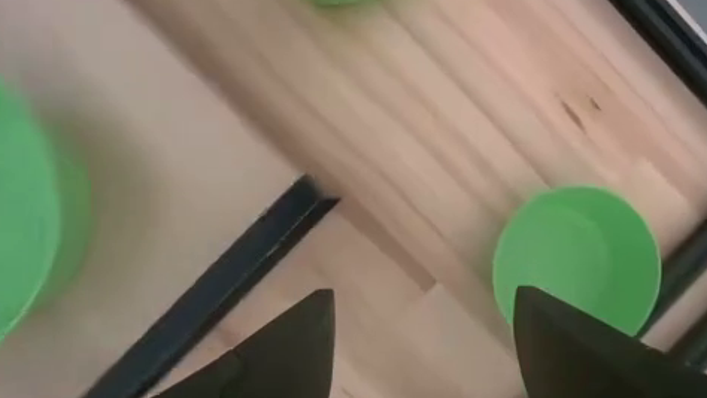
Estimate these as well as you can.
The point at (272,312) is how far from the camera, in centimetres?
36.4cm.

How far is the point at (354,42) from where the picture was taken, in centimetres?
Looks like 37.6cm.

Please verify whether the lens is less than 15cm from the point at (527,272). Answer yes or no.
No.

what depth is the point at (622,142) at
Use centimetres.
I'd say 37.4cm.

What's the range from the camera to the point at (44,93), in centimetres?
22.1cm or so.

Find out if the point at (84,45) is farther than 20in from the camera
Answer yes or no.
No.

